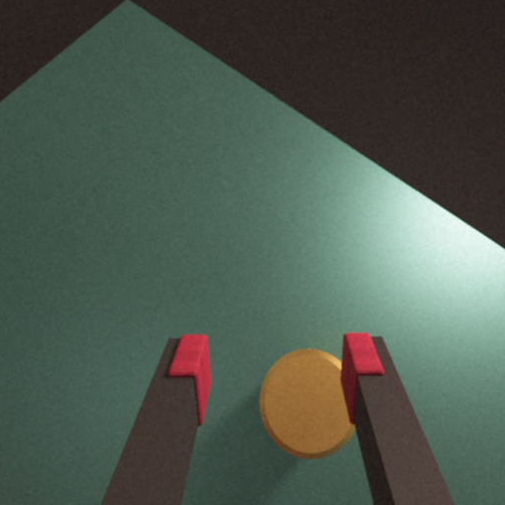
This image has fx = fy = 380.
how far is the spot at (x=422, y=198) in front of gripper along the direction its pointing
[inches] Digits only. 12.1
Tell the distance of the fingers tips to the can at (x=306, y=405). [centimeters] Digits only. 15.1
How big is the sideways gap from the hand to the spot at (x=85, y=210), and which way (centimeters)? left: 22.3
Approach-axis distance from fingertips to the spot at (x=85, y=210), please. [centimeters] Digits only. 33.6
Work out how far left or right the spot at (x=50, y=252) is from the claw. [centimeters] left: 25.7
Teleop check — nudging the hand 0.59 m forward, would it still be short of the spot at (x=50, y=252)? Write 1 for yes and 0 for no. 0
